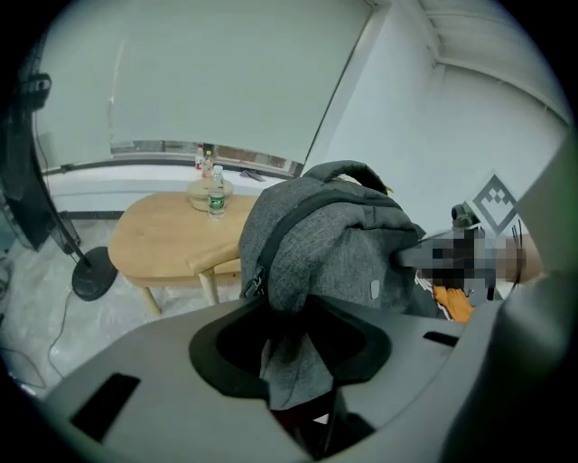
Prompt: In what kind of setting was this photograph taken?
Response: The photograph was taken indoors, in a room with white walls and a grey floor.

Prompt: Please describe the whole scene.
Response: A grey backpack stands in front of the gripper, and a light wooden table with bottles on it is behind the bag to the left. A black stand with a round base is on the grey floor at the far left. A large pale covering hangs over what appears to be a window, and the walls are white.

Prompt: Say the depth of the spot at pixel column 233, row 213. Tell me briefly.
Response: About 30.8 inches from the camera.

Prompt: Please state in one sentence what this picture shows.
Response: The picture shows a grey backpack in front of a gripper, with a wooden table and bottles behind it in a pale room.

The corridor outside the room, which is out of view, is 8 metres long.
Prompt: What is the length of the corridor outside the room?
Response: The corridor outside the room is 8 metres long.

